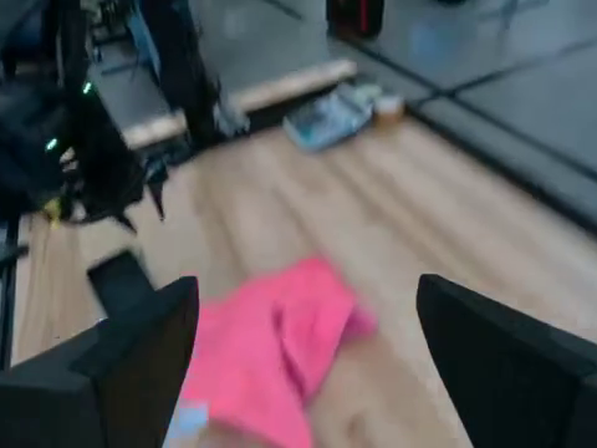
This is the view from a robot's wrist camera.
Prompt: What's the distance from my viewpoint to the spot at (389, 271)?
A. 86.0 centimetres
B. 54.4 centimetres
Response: B. 54.4 centimetres

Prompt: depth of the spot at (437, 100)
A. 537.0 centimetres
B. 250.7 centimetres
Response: B. 250.7 centimetres

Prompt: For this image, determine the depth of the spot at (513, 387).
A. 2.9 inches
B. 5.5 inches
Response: A. 2.9 inches

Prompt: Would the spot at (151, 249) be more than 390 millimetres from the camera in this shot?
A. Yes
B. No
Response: A. Yes

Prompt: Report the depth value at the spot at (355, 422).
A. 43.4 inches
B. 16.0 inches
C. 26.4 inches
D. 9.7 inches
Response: B. 16.0 inches

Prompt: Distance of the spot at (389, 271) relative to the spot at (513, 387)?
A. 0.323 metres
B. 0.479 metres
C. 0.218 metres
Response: B. 0.479 metres

